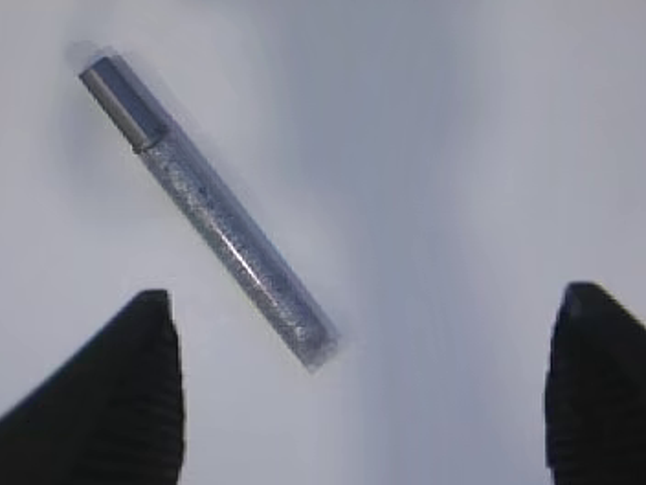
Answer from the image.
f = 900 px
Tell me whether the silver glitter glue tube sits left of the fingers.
Yep

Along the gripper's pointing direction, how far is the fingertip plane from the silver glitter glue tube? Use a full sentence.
Along the tool axis, the silver glitter glue tube sits beyond the tool tip by 6.7 in.

